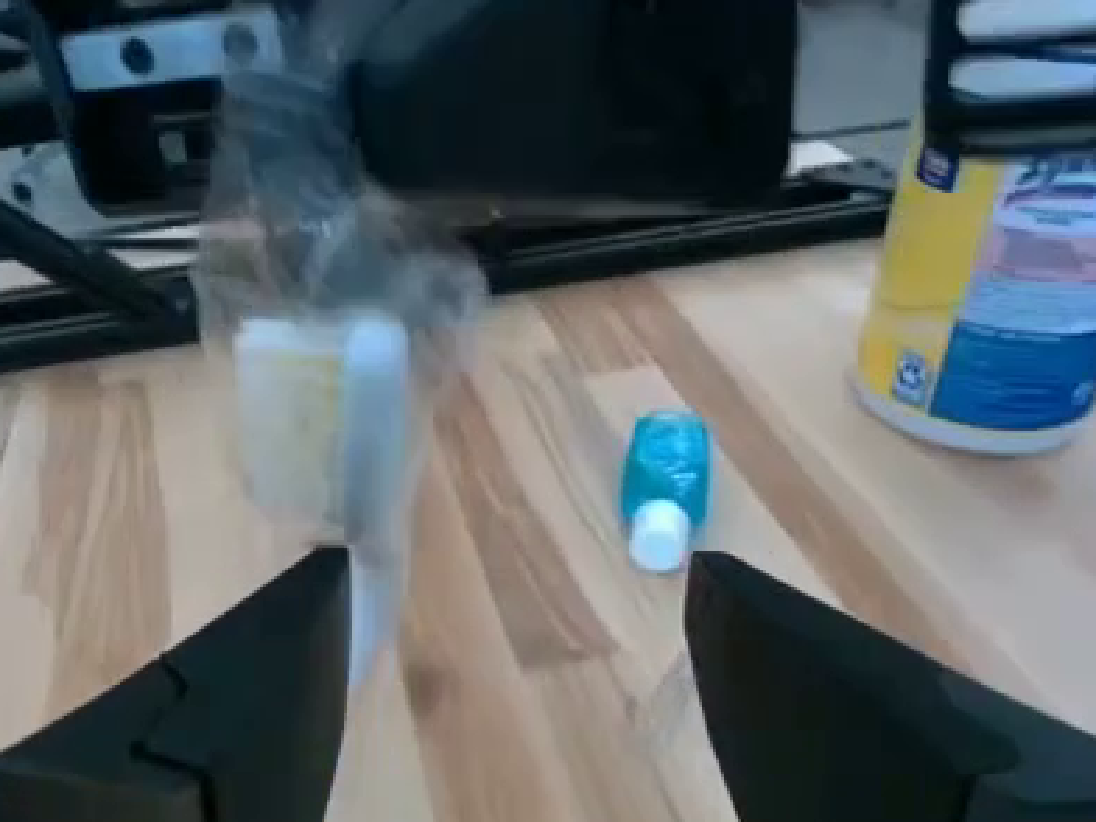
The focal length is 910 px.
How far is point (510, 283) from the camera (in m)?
0.586
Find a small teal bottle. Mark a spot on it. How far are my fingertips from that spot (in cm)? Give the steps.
Where the fingertips would meet: pixel (522, 585), depth ≈ 10.9 cm
Small teal bottle: pixel (666, 485), depth ≈ 39.5 cm
Ahead = object depth - fingertip depth = 39.5 - 10.9 = 28.6 cm
Right of the fingertips ≈ 9.0 cm
Down from the fingertips ≈ 0.5 cm
Distance = √(ahead² + right² + down²) = √(28.6² + 9.0² + 0.5²) = 30.0 cm
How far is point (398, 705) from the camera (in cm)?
33.3
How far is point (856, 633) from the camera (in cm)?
8.0
